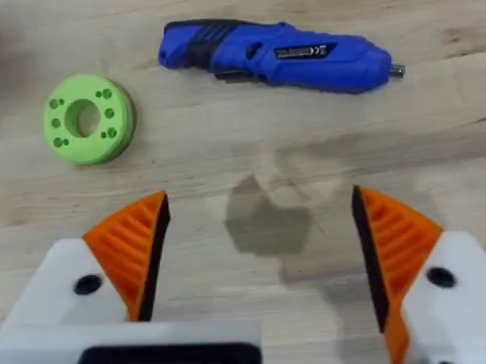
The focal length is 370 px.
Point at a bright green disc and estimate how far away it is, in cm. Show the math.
Pixel: (83, 90)
Edge pixels: (44, 119), (134, 119)
Size in pixels = 134 - 44 = 90 px
Physical size ~ 9.0 cm
Depth = focal length * physical size / size in pixels = 370 * 9.0 / 90 = 37.0 cm
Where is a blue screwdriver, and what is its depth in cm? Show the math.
Pixel: (276, 55)
Edge pixels: (162, 42), (403, 66)
Size in pixels = sqrt((403 - 162)**2 + (66 - 42)**2) = 242 px
Physical size ~ 21.6 cm
Depth = focal length * physical size / size in pixels = 370 * 21.6 / 242 = 33.0 cm
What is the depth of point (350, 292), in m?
0.337
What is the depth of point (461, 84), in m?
0.327
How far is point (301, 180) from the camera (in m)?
0.346
